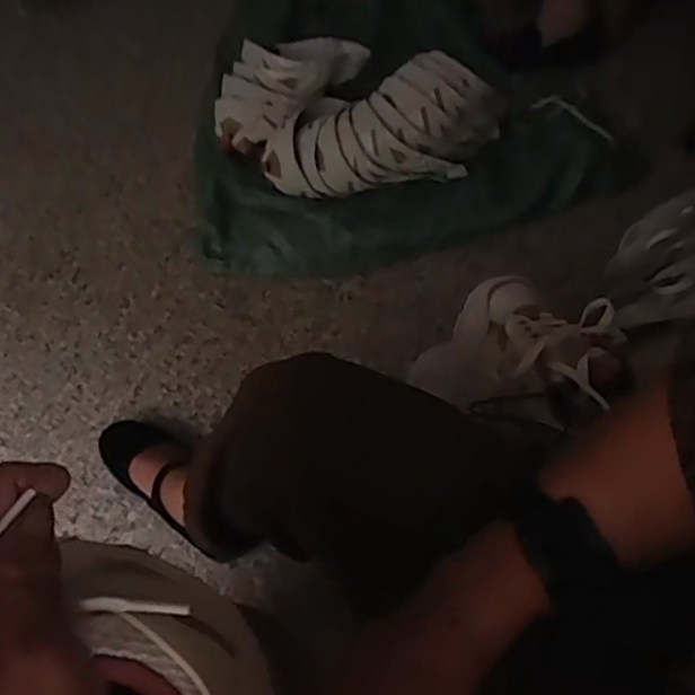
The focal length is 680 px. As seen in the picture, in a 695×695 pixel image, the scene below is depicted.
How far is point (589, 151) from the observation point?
107.8 centimetres

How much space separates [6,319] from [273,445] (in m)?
0.744

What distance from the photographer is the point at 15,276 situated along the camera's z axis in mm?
1105

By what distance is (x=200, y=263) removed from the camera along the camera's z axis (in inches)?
42.66

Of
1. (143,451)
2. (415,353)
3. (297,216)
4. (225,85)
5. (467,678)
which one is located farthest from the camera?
(225,85)

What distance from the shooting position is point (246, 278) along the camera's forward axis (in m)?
1.062

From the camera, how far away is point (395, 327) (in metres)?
1.002

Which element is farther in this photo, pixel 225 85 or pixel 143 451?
pixel 225 85

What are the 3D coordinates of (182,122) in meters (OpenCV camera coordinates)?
(-0.318, -0.433, 1.313)

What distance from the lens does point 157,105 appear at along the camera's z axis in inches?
54.27

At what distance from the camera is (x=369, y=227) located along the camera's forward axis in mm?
1034

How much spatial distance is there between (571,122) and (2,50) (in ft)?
3.735

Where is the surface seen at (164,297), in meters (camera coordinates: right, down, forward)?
(-0.286, -0.078, 1.062)

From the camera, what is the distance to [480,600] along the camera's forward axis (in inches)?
12.97

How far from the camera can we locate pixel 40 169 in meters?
1.248

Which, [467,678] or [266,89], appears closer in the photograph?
[467,678]

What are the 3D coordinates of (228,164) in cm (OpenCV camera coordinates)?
(-20.4, -31.4, 116.7)

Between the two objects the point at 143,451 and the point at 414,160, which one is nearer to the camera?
the point at 143,451

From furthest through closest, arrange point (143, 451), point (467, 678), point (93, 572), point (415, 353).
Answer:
point (415, 353), point (143, 451), point (467, 678), point (93, 572)

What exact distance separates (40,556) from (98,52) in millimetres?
1497

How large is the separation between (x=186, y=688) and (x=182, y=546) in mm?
671

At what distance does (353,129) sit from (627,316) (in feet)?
1.732

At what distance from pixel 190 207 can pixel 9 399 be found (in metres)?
0.418
